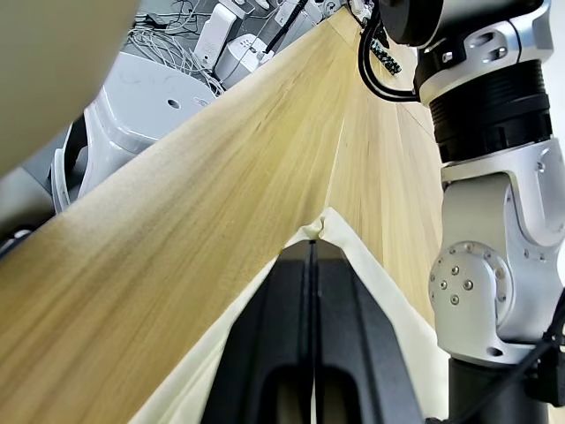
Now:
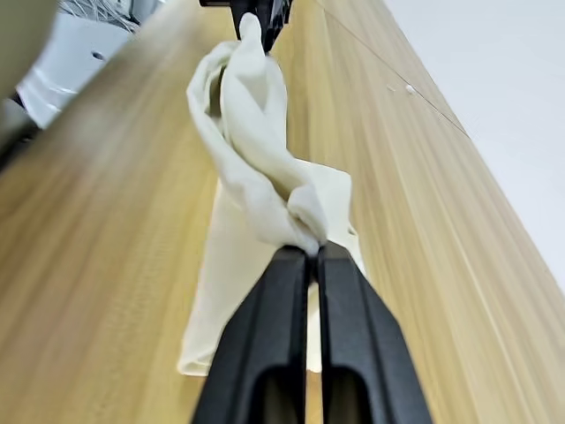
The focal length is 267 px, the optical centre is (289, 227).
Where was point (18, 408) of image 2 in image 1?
out of view
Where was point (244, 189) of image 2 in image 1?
moved
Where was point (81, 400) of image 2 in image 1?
out of view
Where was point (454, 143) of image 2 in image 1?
hidden
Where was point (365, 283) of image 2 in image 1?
on the gripper
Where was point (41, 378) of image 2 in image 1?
out of view
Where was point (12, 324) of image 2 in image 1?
out of view
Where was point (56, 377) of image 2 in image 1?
out of view
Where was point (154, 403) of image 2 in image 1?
out of view
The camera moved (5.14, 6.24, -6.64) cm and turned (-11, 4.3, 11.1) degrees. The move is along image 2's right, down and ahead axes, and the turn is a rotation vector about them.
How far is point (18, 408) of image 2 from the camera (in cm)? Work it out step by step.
In image 1: out of view, so can't triangulate
Depth by eye ≈ 12.3 cm
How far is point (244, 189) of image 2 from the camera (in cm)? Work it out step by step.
In image 1: it moved, so can't triangulate
Depth by eye ≈ 9.5 cm
